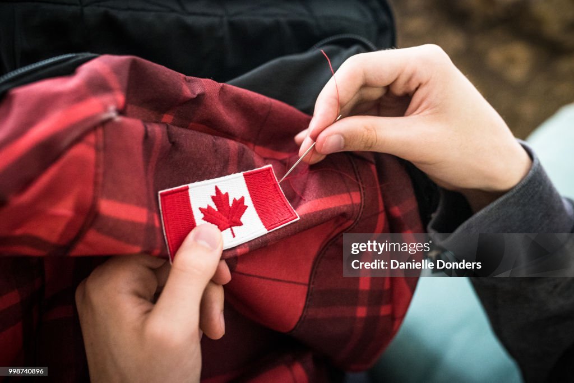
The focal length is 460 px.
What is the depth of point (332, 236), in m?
0.273
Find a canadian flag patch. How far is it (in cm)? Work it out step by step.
Position in the image: (226, 207)
Opposite edges: (161, 216), (286, 200)
Size in the image = √((286 − 161)² + (216 − 200)²) = 126 px
Actual size ≈ 6.4 cm
Distance = focal length × actual size / size in the image = 460 × 6.4 / 126 = 23.4 cm
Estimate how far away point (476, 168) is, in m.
0.285
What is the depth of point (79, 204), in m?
0.182
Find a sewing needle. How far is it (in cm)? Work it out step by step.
Position in the image: (303, 156)
Opposite edges: (278, 183), (341, 114)
Size in the image = √((341 − 278)² + (183 − 114)²) = 93 px
Actual size ≈ 5.1 cm
Distance = focal length × actual size / size in the image = 460 × 5.1 / 93 = 25.2 cm
